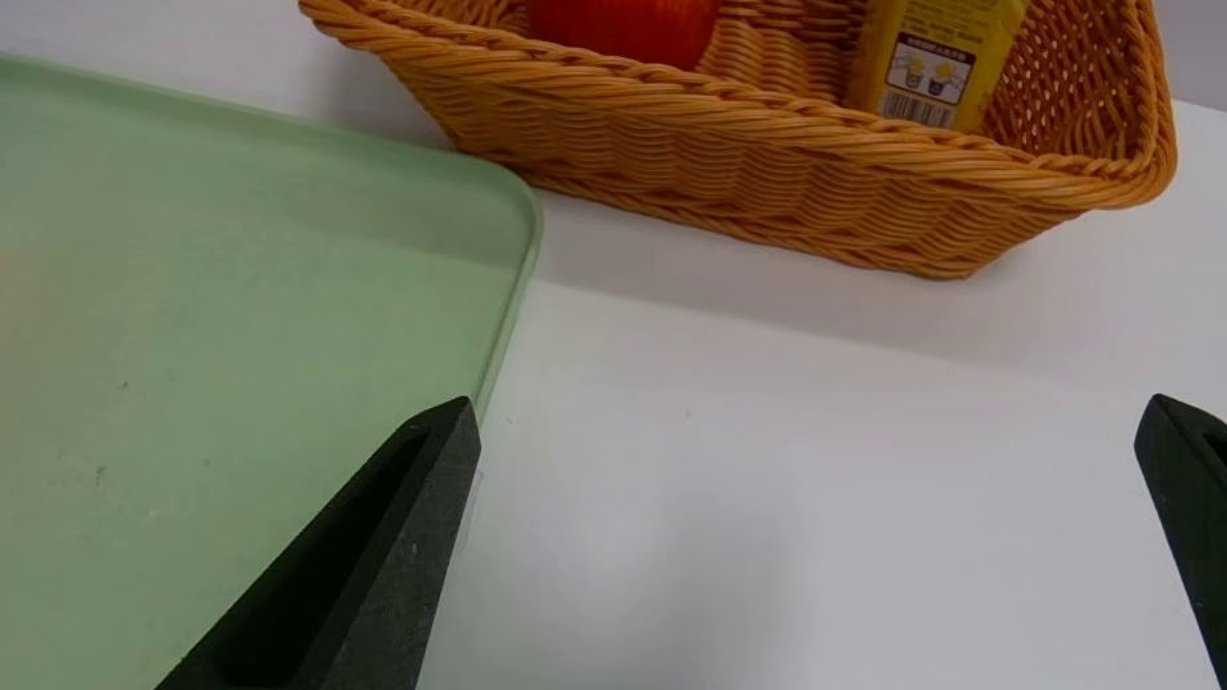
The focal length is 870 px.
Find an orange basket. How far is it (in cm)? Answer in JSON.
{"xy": [719, 148], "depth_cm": 29.8}
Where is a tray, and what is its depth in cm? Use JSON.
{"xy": [223, 291], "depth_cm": 30.1}
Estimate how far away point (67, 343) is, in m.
0.282
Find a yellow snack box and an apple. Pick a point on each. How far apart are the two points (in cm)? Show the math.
Yellow snack box: at (944, 21), depth ≈ 32.5 cm
Apple: at (644, 19), depth ≈ 31.2 cm
Difference in the image plane ≈ 11.3 cm
Depth difference = 32.5 - 31.2 = 1.3 cm
Straight-line distance = √(difference in the image plane² + depth difference²) = √(11.3² + 1.3²) = 11.4 cm
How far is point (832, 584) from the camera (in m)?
0.287
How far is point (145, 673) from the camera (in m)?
0.238
